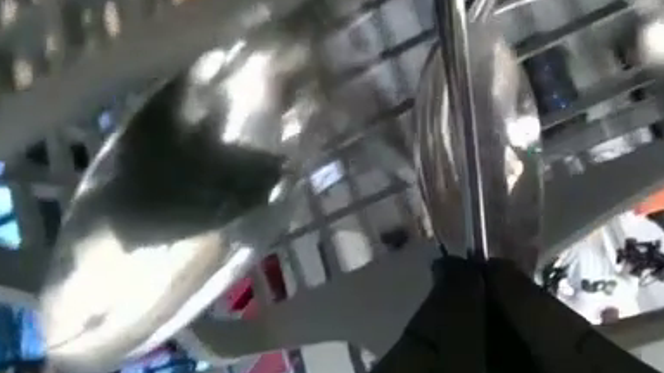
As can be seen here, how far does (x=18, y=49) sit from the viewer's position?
86mm

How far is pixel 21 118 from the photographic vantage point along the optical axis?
8.5cm

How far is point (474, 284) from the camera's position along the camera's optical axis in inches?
3.46

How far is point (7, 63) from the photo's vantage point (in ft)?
0.284

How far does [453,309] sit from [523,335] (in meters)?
0.011

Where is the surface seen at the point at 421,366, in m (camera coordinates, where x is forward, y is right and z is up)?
(0.063, 0.010, -0.021)

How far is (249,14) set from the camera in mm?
75

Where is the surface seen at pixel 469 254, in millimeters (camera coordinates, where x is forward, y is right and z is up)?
(104, 26, -13)

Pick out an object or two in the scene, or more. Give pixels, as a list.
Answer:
- slim metal shaft [471, 161]

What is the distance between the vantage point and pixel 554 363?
0.203 ft

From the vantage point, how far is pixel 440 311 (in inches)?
3.06

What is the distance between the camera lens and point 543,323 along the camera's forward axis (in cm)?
7.2
